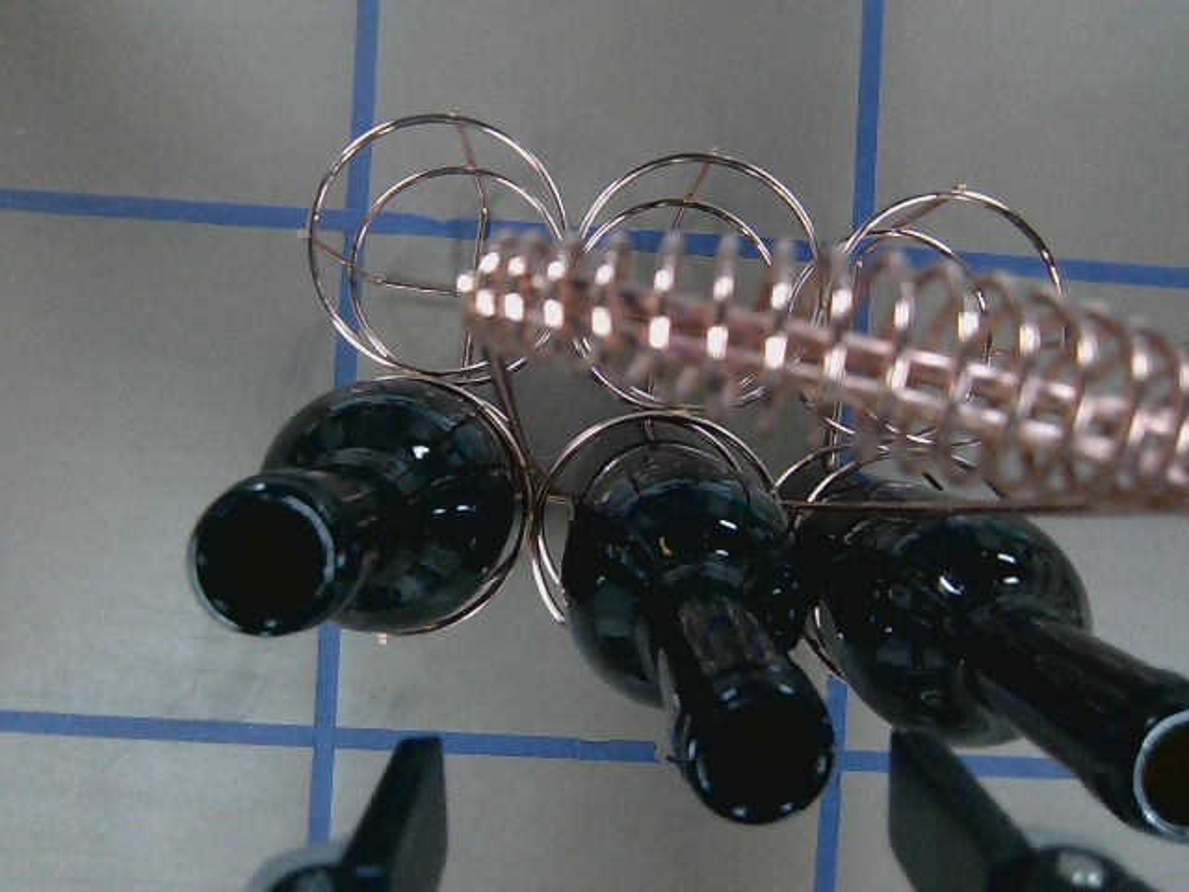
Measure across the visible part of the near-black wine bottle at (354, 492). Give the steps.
Actual size ≈ 6.9 cm
Endpoints: (353, 386), (357, 629)
Apparent size = sqrt((357 - 353)^2 + (629 - 386)^2) = 243 px
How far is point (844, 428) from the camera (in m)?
0.393
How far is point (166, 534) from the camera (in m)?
0.393
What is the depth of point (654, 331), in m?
0.155
